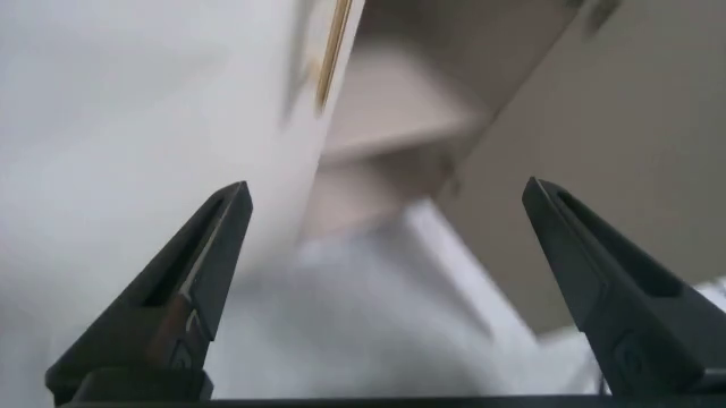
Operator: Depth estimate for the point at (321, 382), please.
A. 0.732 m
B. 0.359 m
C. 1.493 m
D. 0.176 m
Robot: A
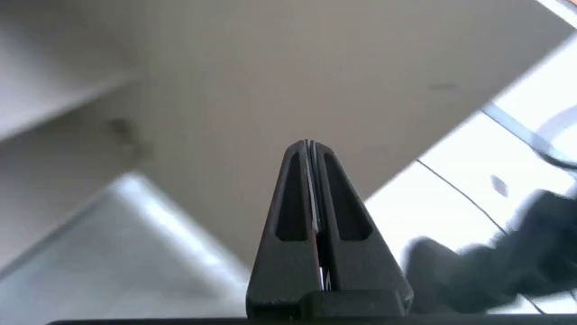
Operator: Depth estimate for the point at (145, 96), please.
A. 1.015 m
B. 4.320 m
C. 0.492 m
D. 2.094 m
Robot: C
